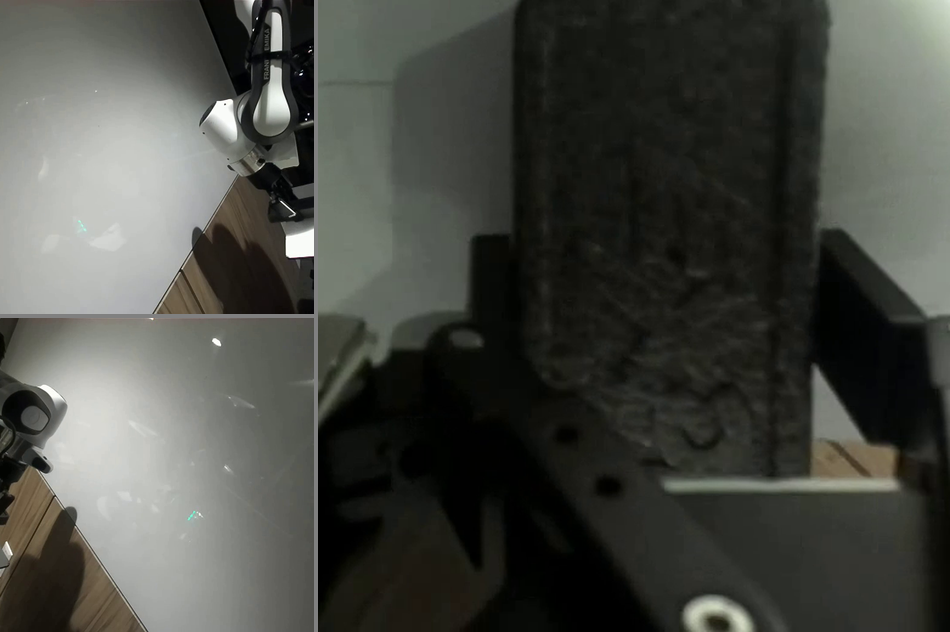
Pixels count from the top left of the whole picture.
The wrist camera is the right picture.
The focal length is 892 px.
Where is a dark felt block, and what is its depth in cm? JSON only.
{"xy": [672, 145], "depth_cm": 14.8}
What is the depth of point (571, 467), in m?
0.090
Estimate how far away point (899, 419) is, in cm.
13.0
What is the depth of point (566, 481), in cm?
8.7
